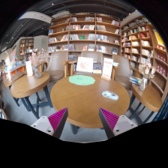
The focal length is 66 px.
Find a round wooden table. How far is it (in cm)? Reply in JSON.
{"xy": [75, 101], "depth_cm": 36.3}
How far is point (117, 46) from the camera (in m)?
1.86
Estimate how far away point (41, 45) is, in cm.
426.9
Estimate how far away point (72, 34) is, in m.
1.85
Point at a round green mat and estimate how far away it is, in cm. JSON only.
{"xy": [82, 80], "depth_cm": 62.4}
